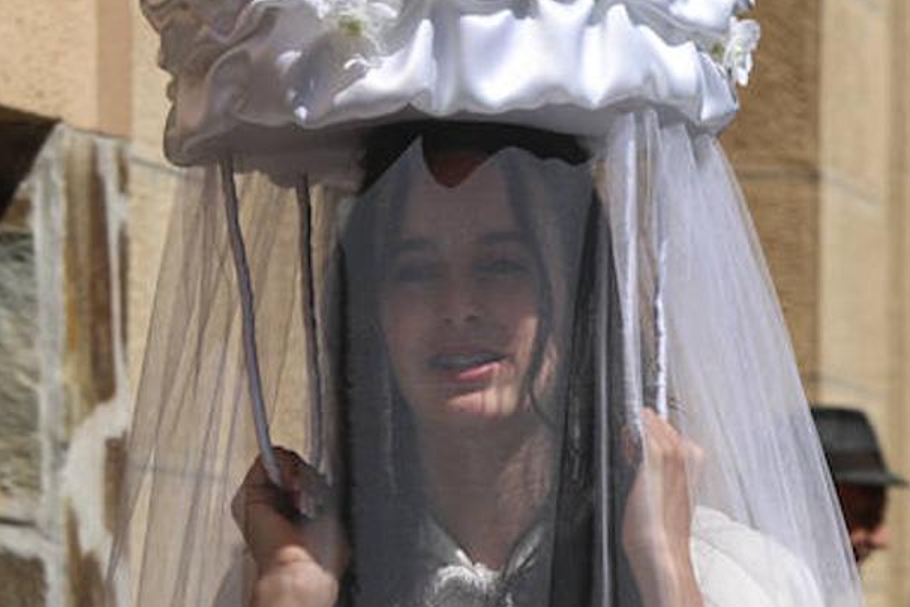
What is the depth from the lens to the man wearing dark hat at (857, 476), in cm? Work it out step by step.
Edges: (820, 404), (867, 562)
Actual size across the view ≈ 29.6 cm
Apparent size = √((867 - 820)² + (562 - 404)²) = 165 px
Focal length ≈ 6080 px
Depth = focal length · actual size / apparent size = 6080 · 29.6 / 165 = 1090.7 cm
